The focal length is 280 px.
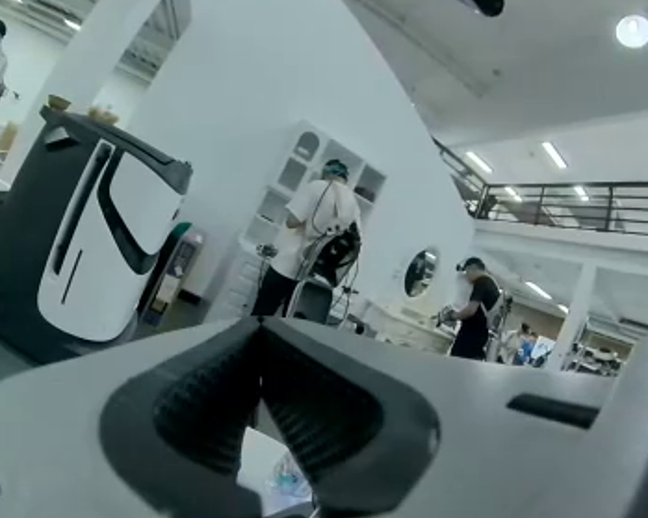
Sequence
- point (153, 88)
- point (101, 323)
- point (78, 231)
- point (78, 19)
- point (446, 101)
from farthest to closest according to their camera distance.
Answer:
point (446, 101) → point (78, 19) → point (153, 88) → point (101, 323) → point (78, 231)

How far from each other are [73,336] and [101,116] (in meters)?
0.925

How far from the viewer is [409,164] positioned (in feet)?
9.123

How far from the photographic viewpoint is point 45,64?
7.311 feet

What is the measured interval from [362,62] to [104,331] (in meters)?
2.954

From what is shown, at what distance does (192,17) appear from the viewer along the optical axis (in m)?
1.624

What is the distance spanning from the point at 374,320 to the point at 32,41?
20.978 ft

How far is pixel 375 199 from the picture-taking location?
2.566 meters

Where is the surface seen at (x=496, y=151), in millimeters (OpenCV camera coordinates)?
(4581, -2478, 6624)

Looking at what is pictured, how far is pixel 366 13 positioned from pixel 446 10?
166.6 centimetres

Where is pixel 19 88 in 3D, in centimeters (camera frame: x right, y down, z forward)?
(-468.5, -238.5, 214.5)

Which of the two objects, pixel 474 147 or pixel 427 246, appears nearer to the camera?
pixel 427 246

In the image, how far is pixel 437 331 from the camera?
116.67 inches

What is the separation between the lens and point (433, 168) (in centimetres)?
295.7

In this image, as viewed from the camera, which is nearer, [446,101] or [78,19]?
[78,19]

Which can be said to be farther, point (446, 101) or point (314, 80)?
point (446, 101)

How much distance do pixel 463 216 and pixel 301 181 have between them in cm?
220.1

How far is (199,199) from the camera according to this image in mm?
2065

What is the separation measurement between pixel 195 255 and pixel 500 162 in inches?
323.29

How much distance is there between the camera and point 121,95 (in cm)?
307.5

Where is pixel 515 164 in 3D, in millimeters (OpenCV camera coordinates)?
(5204, -2177, 6806)

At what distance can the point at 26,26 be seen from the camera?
1.822 metres

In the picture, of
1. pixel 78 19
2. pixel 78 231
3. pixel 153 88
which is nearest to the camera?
pixel 78 231
